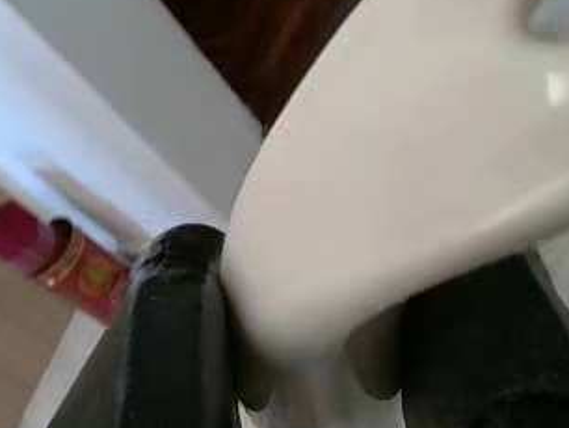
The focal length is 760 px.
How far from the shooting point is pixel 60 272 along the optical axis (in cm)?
100.2

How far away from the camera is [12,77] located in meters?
0.82

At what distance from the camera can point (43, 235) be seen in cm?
99.2

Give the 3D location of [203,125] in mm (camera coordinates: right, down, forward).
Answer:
(-97, -105, 903)

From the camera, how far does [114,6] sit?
2.620 feet

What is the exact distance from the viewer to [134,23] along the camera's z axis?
81.9cm

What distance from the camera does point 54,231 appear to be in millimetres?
1011

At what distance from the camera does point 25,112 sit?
0.88 metres

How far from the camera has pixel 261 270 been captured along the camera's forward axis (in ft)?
0.23

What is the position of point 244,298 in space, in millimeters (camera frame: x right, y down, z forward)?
(-4, 8, 72)

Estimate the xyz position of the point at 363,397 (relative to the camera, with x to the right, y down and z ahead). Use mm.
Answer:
(9, 21, 86)

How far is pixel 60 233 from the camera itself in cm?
101.4
